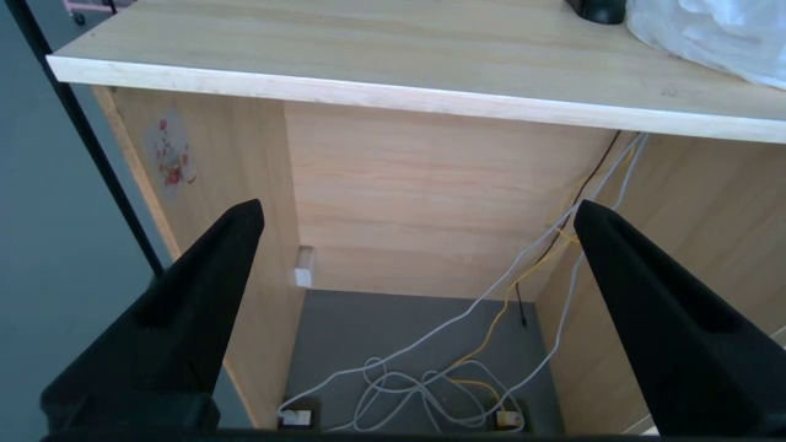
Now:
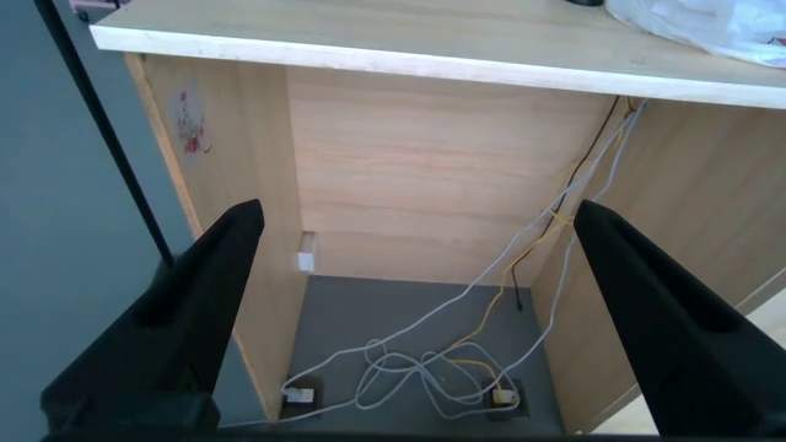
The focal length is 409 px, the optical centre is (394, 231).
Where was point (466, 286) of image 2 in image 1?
[469, 303]
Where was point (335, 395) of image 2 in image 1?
[333, 418]
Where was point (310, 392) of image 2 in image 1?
[307, 414]
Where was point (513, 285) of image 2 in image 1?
[517, 300]
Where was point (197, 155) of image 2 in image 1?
[179, 186]
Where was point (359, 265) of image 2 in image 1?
[358, 280]
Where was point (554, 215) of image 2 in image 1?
[560, 231]
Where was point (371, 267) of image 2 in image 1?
[371, 281]
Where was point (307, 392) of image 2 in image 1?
[304, 414]
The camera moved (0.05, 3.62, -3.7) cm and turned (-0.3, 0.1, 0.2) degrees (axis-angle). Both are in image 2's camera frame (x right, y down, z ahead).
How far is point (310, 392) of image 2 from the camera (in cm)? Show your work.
Match in image 1: (307, 414)
Lens distortion: small
Without the rotation = (307, 414) rotated by (0.3, -0.1, -0.2) degrees = (307, 412)
Shift in y = 412 - 392 = 20 px
Pixels from centre = 412 - 231 = 181 px
Depth = (focal length × move down - pixels from centre × move ahead) / shift = (409 × 3.62 - 181 × (-3.7)) / 20 = (1480.58 - (-669.7)) / 20 = 2150.28 / 20 = 107.5 cm
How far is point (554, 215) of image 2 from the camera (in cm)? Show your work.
Match in image 1: (560, 231)
Lens distortion: small
Without the rotation = (560, 231) rotated by (0.3, -0.1, -0.2) degrees = (559, 228)
Shift in y = 228 - 215 = 13 px
Pixels from centre = 228 - 231 = -3 px
Depth = (focal length × move down - pixels from centre × move ahead) / shift = (409 × 3.62 - (-3) × (-3.7)) / 13 = (1480.58 - 11.1) / 13 = 1469.48 / 13 = 113.0 cm
